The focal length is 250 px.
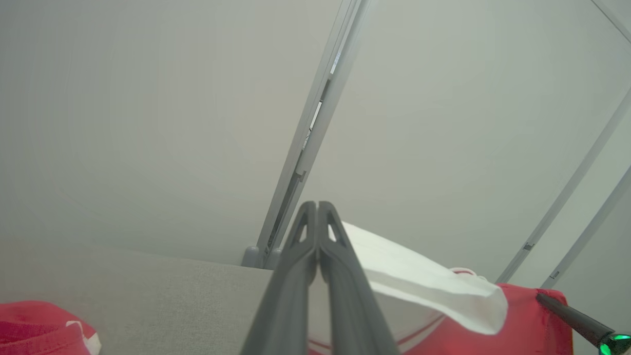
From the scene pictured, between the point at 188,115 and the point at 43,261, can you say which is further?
the point at 188,115

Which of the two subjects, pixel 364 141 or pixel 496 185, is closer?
pixel 364 141

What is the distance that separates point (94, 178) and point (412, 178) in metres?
0.82

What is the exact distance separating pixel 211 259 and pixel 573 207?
1.30 metres

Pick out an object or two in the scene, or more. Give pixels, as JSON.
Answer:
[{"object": "white sleeve", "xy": [418, 282]}]

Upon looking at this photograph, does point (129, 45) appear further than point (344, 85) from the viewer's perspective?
No

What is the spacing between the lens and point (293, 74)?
0.59 meters

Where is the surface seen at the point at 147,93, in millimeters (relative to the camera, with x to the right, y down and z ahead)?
(-350, -176, 534)

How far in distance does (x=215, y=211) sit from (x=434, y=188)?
656 millimetres

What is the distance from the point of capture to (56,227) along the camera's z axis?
0.58m

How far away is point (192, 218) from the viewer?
0.66 m

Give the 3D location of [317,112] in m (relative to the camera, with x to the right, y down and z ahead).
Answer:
(0.006, -0.164, 0.644)

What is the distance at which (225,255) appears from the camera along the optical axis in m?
0.72

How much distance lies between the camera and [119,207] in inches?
23.70

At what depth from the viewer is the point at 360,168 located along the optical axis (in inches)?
28.31

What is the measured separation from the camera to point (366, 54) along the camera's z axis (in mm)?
619

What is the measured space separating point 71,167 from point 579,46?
1.40 m

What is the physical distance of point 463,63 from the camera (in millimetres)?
672
